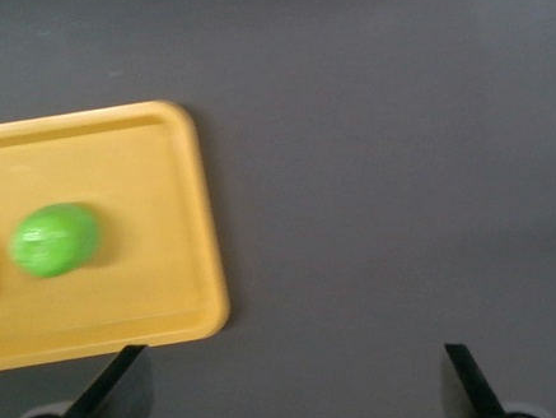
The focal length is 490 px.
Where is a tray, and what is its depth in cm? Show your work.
Position in the image: (125, 161)
Endpoints: (40, 119), (76, 356)
Apparent size = √((76 − 40)² + (356 − 119)²) = 240 px
Physical size ≈ 26.3 cm
Distance from the camera = focal length × physical size ÷ apparent size = 490 × 26.3 ÷ 240 = 53.7 cm
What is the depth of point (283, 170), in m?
0.545
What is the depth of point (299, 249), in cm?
56.2
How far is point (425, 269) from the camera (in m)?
0.576
